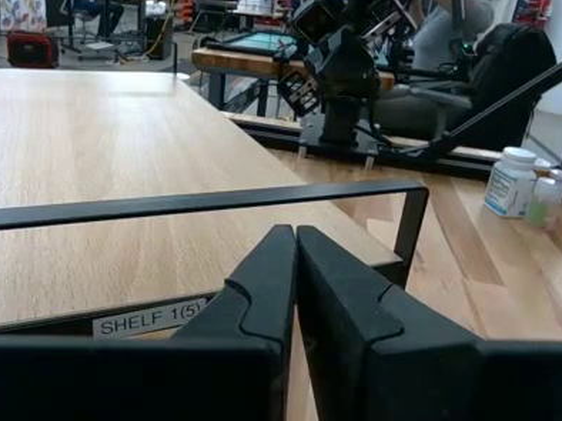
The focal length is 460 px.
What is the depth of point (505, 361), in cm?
3.5
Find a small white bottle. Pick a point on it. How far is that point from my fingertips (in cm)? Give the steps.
Where the fingertips would meet: pixel (302, 248), depth ~ 11.0 cm
Small white bottle: pixel (511, 180), depth ~ 59.4 cm
Ahead = object depth - fingertip depth = 59.4 - 11.0 = 48.4 cm
Right of the fingertips ~ 31.5 cm
Down from the fingertips ~ -0.3 cm
Total distance = sqrt(ahead**2 + right**2 + down**2) = sqrt(48.4**2 + 31.5**2 + (-0.3)**2) = 57.7 cm
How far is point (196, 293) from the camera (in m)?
0.170
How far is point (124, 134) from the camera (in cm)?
32.1
